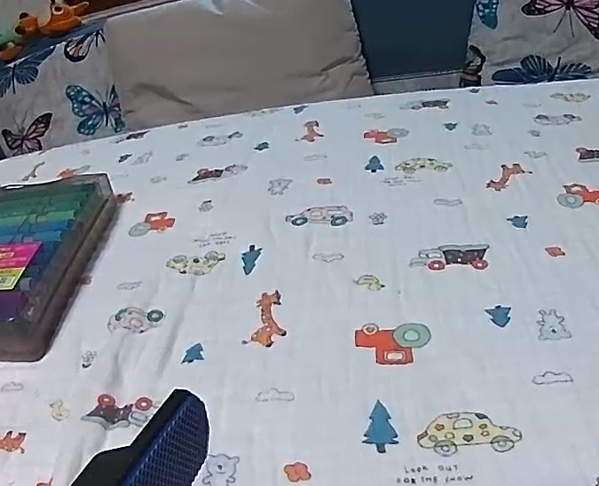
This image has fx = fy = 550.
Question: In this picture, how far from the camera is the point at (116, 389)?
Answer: 332mm

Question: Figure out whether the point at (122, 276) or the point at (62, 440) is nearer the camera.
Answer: The point at (62, 440)

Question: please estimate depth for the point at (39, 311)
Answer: 381mm

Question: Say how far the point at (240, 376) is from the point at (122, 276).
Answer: 166mm

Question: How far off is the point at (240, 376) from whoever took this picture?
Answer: 323mm

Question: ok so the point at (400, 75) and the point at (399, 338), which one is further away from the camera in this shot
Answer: The point at (400, 75)

